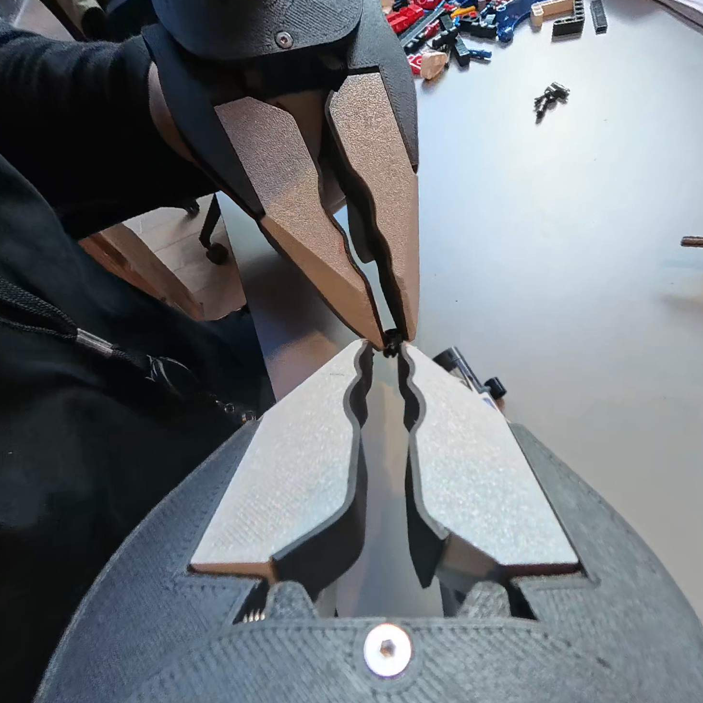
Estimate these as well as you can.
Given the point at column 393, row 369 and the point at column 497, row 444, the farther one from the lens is the point at column 393, row 369.
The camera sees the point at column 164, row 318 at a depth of 26.2 centimetres.
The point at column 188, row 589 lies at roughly 6.0 centimetres from the camera.
